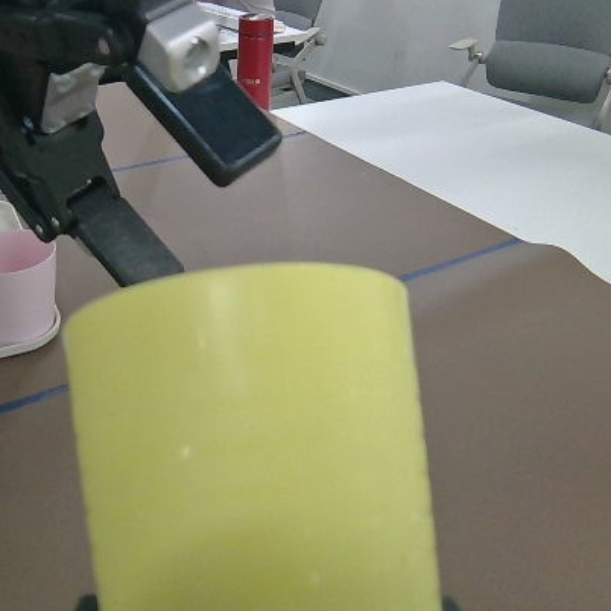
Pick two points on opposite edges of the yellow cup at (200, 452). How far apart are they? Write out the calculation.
Physical size ≈ 6.2 cm
Edges: (81, 465), (421, 430)
Apparent size = √((421 - 81)² + (465 - 430)²) = 342 px
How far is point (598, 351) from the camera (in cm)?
60.1
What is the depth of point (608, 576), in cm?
41.0
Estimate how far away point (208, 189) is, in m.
0.903
